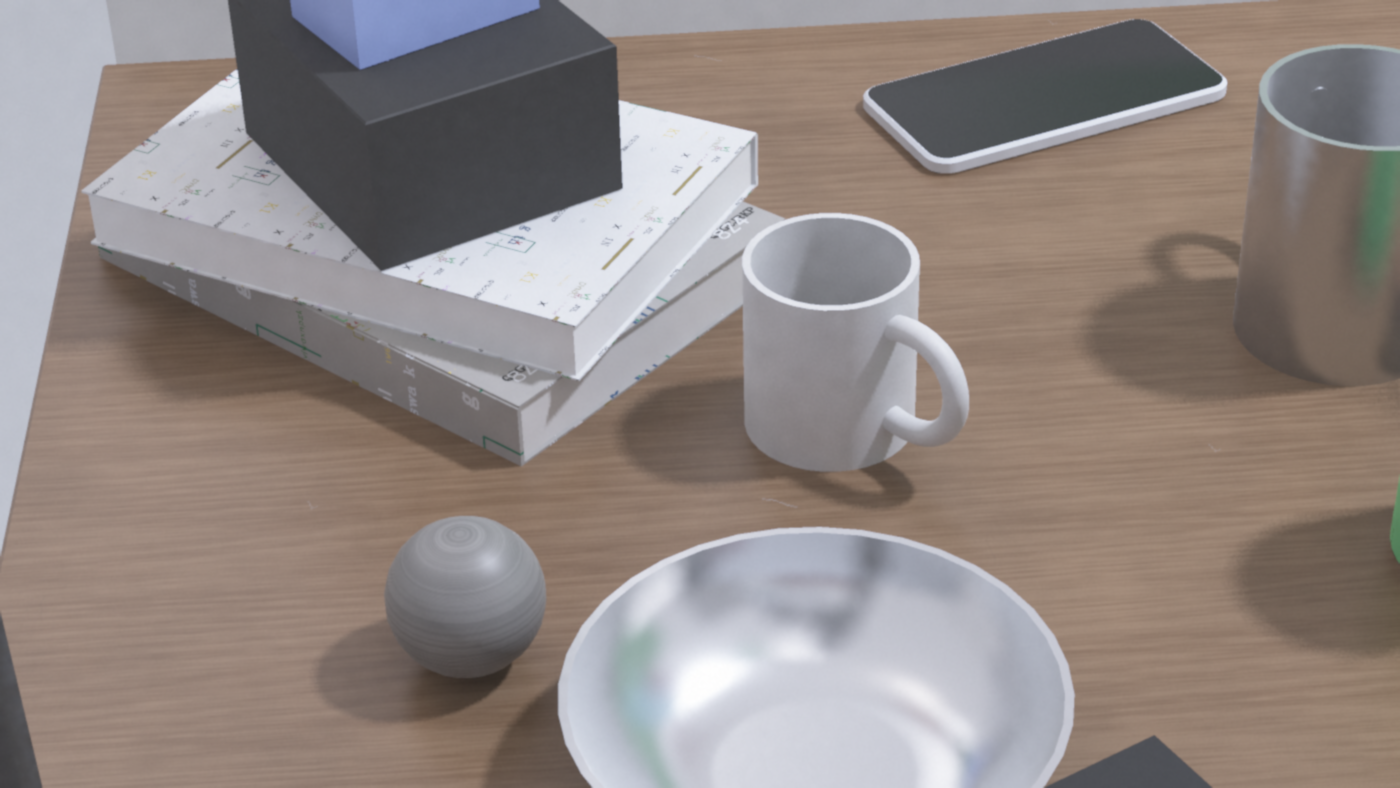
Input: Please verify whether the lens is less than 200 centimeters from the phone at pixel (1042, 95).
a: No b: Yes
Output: b
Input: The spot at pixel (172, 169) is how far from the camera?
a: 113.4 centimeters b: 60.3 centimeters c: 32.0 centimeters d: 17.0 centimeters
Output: a
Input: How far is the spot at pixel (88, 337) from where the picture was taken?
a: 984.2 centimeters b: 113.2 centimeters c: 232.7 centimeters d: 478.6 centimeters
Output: b
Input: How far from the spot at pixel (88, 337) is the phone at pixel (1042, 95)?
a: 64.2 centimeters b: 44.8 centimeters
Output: b
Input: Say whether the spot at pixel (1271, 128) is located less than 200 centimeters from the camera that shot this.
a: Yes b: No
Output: a
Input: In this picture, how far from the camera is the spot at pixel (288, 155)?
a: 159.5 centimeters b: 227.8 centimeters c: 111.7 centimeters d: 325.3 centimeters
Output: c
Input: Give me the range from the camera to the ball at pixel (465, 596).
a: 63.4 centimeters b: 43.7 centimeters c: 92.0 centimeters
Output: c
